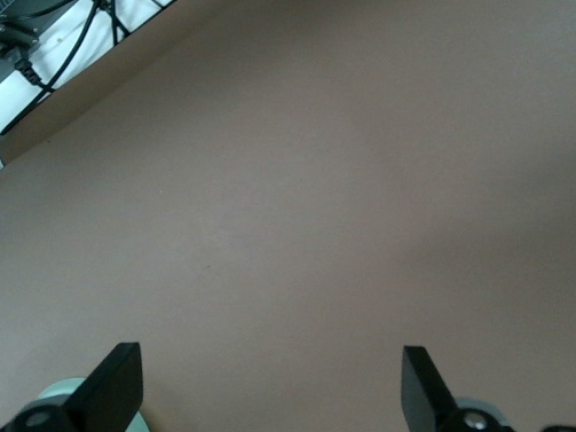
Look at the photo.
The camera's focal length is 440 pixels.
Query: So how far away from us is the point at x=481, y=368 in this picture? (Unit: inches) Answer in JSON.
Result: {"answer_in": 17.5}
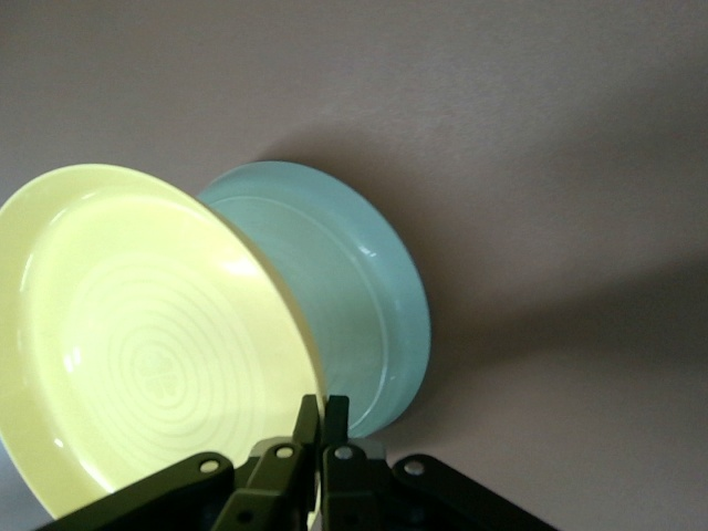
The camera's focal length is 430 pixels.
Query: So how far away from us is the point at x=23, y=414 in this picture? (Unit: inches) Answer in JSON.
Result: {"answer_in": 8.8}
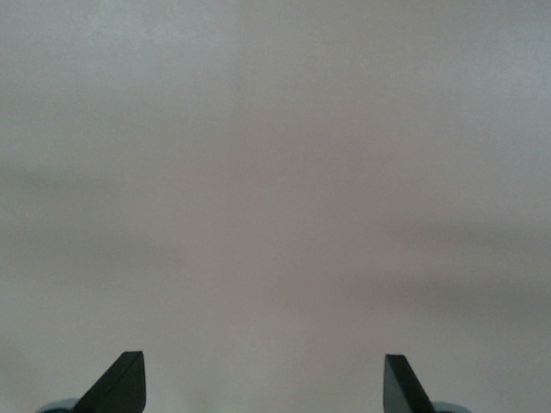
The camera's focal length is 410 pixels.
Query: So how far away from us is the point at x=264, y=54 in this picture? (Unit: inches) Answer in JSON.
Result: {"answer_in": 20.0}
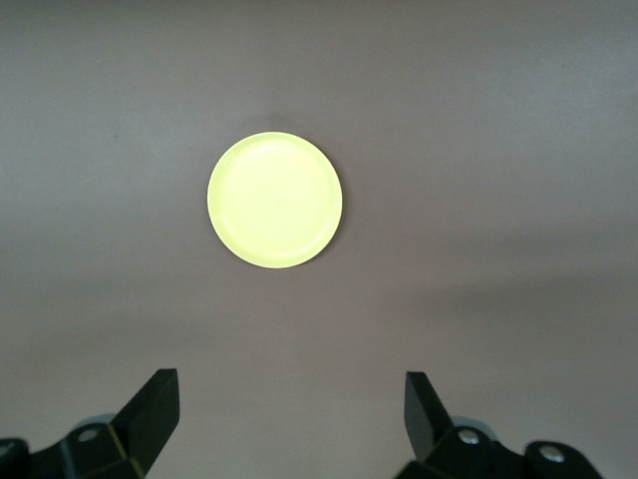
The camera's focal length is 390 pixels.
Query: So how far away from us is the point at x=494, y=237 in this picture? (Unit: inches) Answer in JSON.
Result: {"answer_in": 21.1}
